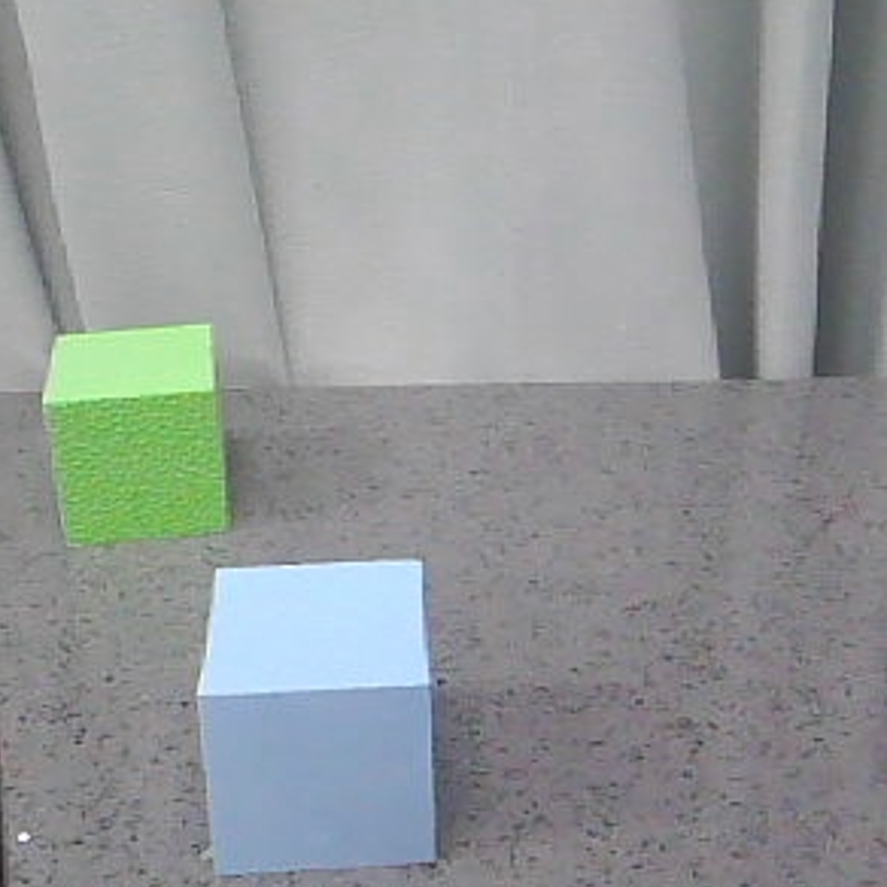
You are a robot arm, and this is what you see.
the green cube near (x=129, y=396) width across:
5.9 cm
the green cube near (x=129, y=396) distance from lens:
53.3 cm
